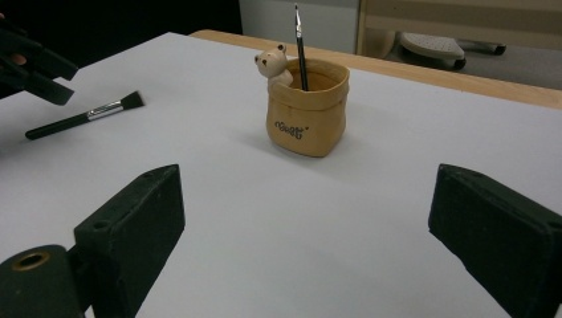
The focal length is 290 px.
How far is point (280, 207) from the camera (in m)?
0.252
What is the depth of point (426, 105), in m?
0.354
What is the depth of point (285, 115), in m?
0.275
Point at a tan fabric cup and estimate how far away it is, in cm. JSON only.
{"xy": [305, 123], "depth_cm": 27.0}
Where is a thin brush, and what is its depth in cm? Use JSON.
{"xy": [131, 102], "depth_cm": 40.5}
